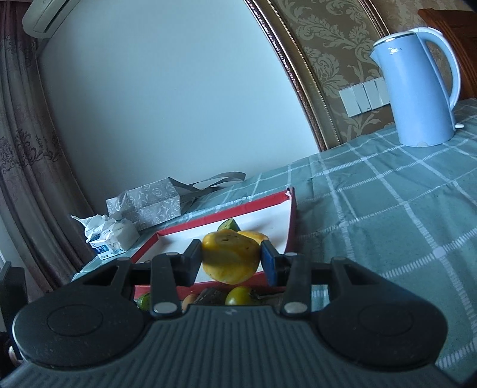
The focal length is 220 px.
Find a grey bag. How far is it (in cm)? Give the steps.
Position in the image: (148, 205)
Edges: (171, 178), (183, 213)
Apparent span = sqrt((183 - 171)^2 + (213 - 178)^2) = 37 px
Physical span: about 10.3 cm
Depth = focal length * physical span / apparent span = 220 * 10.3 / 37 = 61.2 cm
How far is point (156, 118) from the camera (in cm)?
85.3
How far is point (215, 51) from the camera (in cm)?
69.0
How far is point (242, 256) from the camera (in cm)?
12.5
